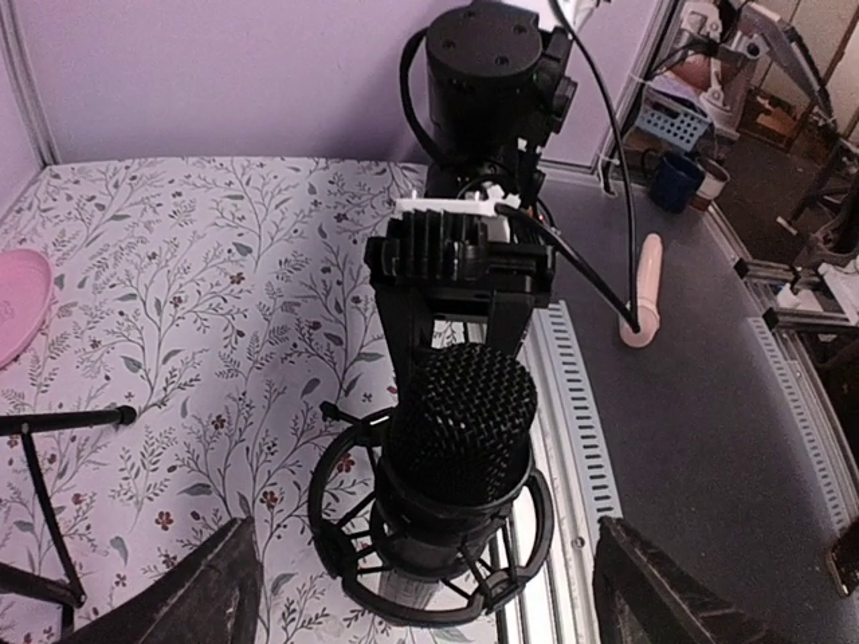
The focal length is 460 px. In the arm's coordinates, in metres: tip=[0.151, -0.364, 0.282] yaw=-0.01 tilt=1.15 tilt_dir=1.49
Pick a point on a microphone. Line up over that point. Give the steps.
Microphone: pixel (457, 430)
Spot straight below the gripper: (394, 583)
Error right in the picture ≈ 0.008 m
Error up in the picture ≈ 0.030 m
Picture right, in the arm's axes = (cos(yaw), sin(yaw)) = (cos(-0.01), sin(-0.01)) = (1.000, -0.010)
Picture up, in the arm's axes = (-sin(yaw), cos(yaw)) = (0.010, 1.000)
Move = error right · picture right + error up · picture up = 0.008 · (1.000, -0.010) + 0.030 · (0.010, 1.000) = (0.008, 0.030) m
New position = tip + move = (0.151, -0.364) + (0.008, 0.030) = (0.159, -0.334) m
Length of the move = √(0.008² + 0.030²) = 0.031 m
Lined up before the move (within 0.02 m)? 0.031 ≥ 0.02, so no
